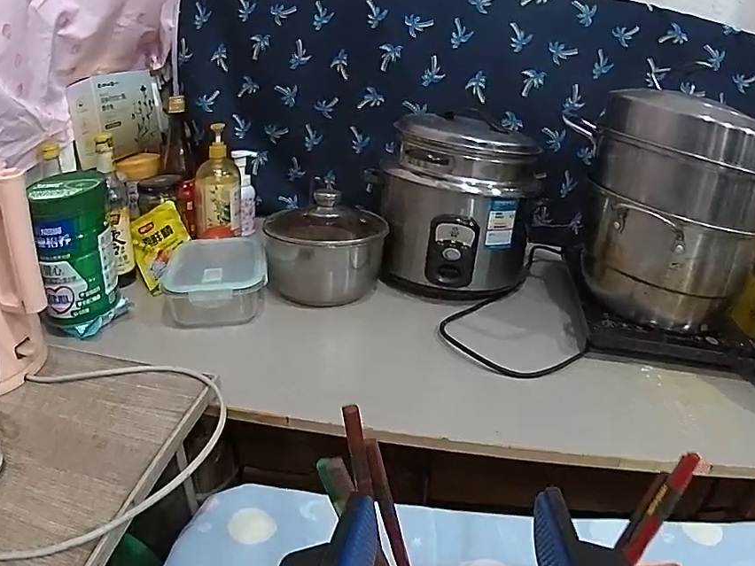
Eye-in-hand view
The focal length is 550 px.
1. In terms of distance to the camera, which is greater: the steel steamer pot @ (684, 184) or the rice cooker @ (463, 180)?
The rice cooker is farther.
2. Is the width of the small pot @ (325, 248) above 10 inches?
no
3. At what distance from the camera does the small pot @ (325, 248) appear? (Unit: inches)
28.6 inches or so.
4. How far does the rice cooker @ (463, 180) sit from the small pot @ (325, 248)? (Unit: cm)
21.4 centimeters
